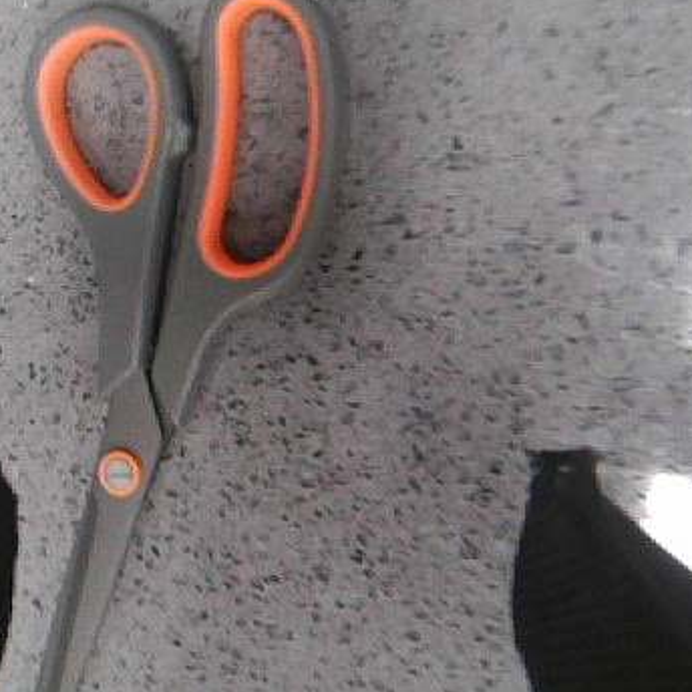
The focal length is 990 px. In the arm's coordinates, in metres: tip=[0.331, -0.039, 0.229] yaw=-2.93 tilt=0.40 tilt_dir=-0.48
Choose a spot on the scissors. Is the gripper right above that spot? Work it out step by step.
Scissors: pixel (174, 284)
Going straight down, the gripper lands at: (415, 353)
Error right in the image ≈ -0.054 m
Error up in the image ≈ 0.014 m
Image right, in the arm's axes = (cos(yaw), sin(yaw)) = (cos(-2.93), sin(-2.93)) = (-0.978, -0.210)
Image up, in the arm's axes = (-sin(yaw), cos(yaw)) = (0.210, -0.978)
Move = error right × image right + error up × image up = -0.054 × (-0.978, -0.210) + 0.014 × (0.210, -0.978) = (0.056, -0.002) m
Goal = tip + move = (0.331, -0.039) + (0.056, -0.002) = (0.387, -0.041) m
Length of the move = √(0.056² + (-0.002)²) = 0.056 m
Lined up (within 0.02 m)? 0.056 ≥ 0.02, so no
